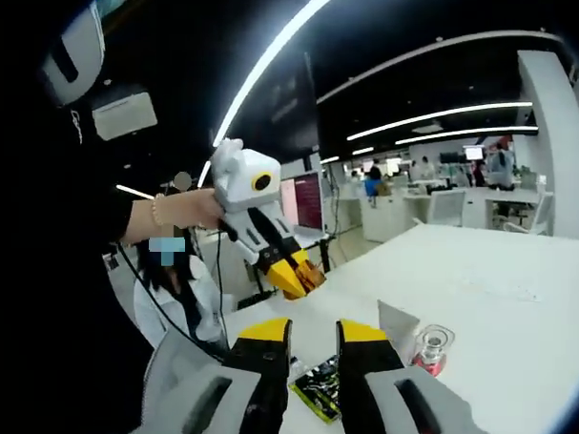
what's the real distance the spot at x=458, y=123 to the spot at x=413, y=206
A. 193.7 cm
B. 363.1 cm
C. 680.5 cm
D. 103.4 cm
B

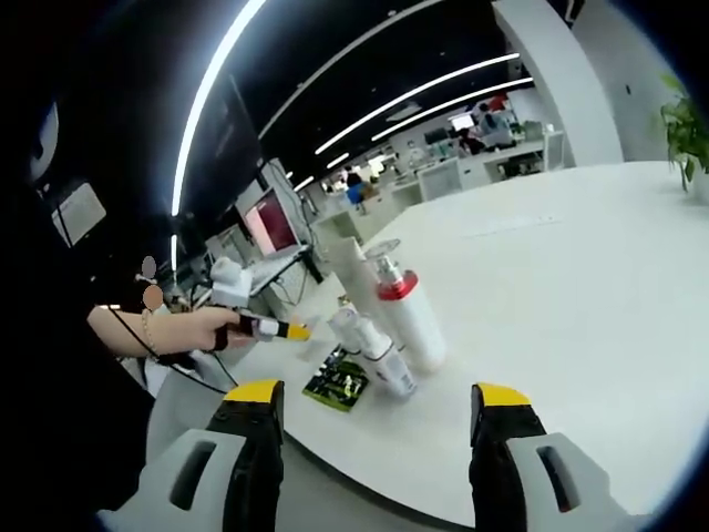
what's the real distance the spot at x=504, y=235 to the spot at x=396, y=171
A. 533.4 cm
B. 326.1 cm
A

